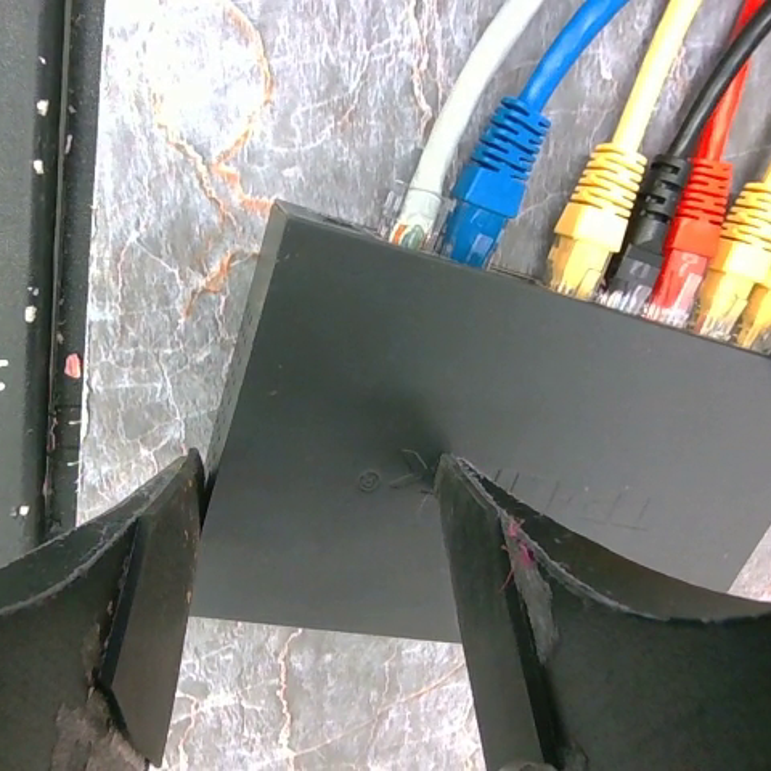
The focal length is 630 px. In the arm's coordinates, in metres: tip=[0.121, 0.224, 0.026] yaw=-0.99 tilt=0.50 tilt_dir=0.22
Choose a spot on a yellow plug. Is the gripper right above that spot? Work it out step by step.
Yellow plug: pixel (593, 224)
Going straight down, the gripper lands at: (323, 474)
Offset right in the image ≈ 0.069 m
Offset up in the image ≈ 0.055 m
Image right, in the arm's axes = (cos(yaw), sin(yaw)) = (cos(-0.99), sin(-0.99)) = (0.549, -0.836)
Image up, in the arm's axes = (-sin(yaw), cos(yaw)) = (0.836, 0.549)
Move = offset right × image right + offset up × image up = 0.069 × (0.549, -0.836) + 0.055 × (0.836, 0.549) = (0.084, -0.027) m
New position = tip + move = (0.121, 0.224) + (0.084, -0.027) = (0.205, 0.197) m
Length of the move = √(0.084² + (-0.027)²) = 0.088 m
Lined up (within 0.02 m)? 0.088 ≥ 0.02, so no
